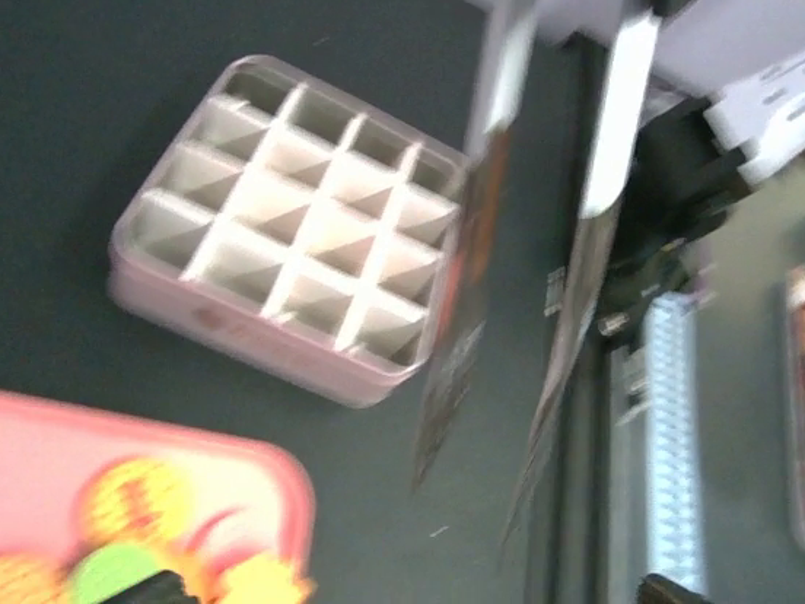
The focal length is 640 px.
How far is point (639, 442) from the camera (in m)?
0.46
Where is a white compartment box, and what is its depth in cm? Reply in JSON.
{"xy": [283, 242], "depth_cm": 40.0}
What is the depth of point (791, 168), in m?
0.77
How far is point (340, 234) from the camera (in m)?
0.40
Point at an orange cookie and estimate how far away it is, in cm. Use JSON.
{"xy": [136, 508], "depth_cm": 30.8}
